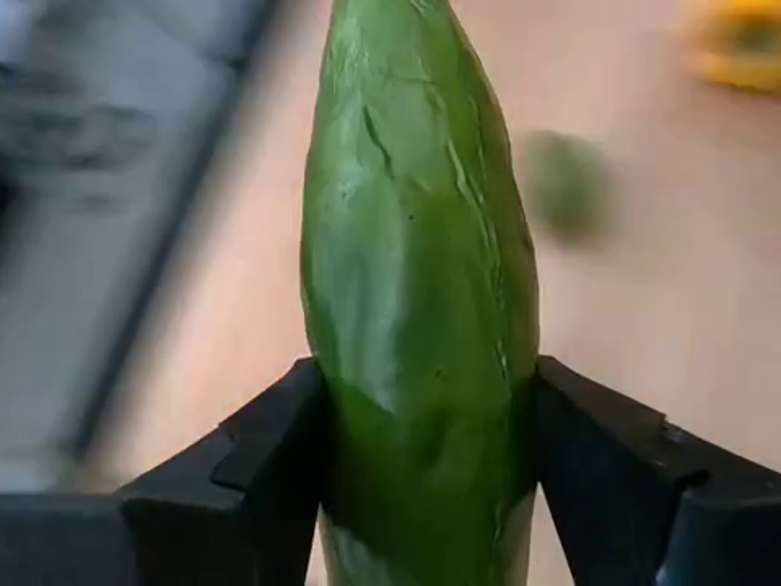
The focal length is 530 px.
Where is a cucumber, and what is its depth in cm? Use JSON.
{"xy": [418, 258], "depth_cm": 8.3}
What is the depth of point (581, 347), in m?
0.29
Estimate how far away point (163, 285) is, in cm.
43.2
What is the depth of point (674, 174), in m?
0.30
